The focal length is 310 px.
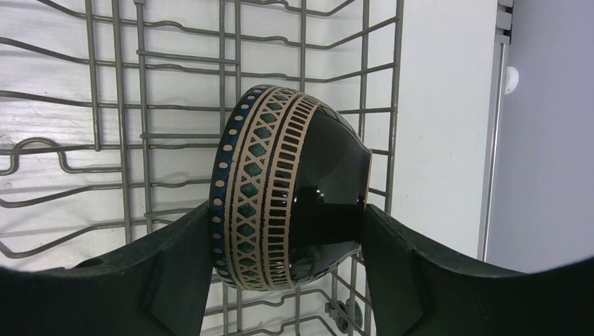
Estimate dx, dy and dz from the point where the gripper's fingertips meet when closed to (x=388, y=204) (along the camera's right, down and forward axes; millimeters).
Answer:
(68, 7, 61)

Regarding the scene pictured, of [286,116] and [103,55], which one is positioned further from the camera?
[103,55]

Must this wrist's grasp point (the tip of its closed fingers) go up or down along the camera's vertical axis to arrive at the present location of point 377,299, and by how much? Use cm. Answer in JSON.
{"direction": "down", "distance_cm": 2.9}

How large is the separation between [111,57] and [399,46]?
196 millimetres

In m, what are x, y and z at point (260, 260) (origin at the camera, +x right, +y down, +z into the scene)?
(-0.014, 0.037, 0.122)

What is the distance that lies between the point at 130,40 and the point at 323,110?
16.2cm

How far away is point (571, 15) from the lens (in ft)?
1.205

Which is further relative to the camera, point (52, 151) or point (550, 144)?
point (550, 144)

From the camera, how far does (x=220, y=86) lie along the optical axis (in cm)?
24.1

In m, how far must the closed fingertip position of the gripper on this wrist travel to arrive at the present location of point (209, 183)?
0.119

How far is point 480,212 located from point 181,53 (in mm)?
431

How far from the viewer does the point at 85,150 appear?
20.9 cm

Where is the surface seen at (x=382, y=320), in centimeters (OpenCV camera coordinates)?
(3.0, 5.2, 10.3)

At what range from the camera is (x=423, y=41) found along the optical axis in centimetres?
32.6

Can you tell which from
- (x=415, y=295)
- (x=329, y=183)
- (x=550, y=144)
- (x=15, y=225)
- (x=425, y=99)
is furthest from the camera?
(x=550, y=144)

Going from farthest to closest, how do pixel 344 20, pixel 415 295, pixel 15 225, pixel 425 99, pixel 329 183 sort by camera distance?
pixel 425 99 → pixel 344 20 → pixel 15 225 → pixel 329 183 → pixel 415 295

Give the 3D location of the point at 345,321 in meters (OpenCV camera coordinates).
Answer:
(0.047, 0.141, 0.277)

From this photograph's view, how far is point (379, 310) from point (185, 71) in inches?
8.15

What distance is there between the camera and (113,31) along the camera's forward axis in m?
0.207

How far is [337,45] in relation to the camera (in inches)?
11.03

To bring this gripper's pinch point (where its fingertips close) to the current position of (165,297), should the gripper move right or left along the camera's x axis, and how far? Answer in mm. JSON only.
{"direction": "left", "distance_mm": 31}

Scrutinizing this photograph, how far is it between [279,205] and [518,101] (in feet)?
1.503

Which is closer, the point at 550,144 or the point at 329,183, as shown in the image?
the point at 329,183

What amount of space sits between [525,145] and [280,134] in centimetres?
44.4

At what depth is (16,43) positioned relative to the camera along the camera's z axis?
0.611 feet

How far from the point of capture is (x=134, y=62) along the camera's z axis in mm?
215

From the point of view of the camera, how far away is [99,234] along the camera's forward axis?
219mm
